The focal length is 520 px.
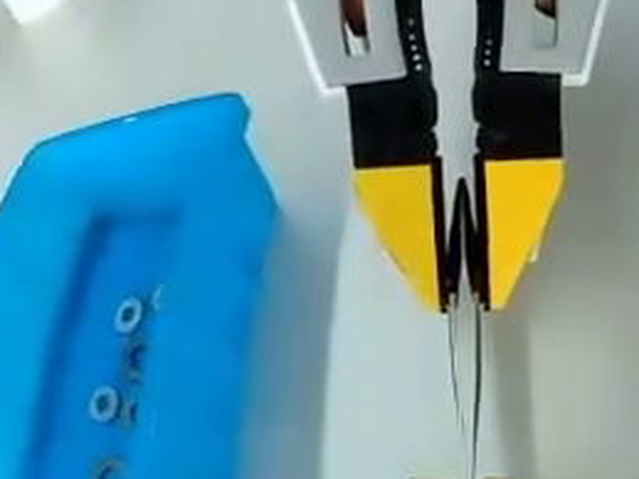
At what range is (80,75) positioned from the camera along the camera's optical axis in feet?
1.226

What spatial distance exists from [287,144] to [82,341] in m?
0.128

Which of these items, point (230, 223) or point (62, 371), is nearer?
point (230, 223)

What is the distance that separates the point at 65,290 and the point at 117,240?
35 millimetres

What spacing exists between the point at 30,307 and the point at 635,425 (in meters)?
0.237

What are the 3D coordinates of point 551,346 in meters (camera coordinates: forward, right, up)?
(0.147, 0.070, -0.034)

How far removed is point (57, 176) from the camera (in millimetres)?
224

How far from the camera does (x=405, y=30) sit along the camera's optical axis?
0.397 ft

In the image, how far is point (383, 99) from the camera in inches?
4.99

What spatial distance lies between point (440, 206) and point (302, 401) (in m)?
0.079

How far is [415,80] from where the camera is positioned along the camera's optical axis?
0.406 feet

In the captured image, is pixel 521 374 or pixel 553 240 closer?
pixel 521 374

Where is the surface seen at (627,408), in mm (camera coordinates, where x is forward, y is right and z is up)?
(127, 88, -51)

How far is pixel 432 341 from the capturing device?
0.162 meters

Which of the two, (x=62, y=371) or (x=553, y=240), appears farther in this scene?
(x=62, y=371)

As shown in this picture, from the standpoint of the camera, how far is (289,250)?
20.2 centimetres

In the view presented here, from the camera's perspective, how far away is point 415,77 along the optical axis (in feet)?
0.405
